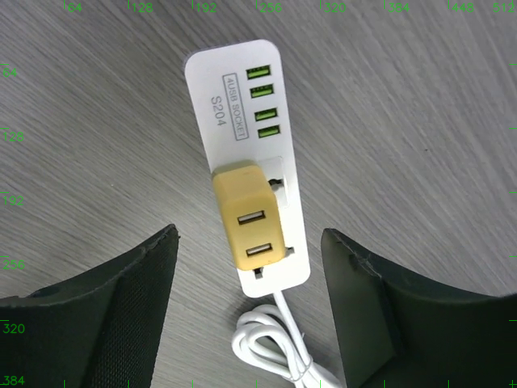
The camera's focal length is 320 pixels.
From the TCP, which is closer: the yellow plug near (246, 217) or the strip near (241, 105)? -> the yellow plug
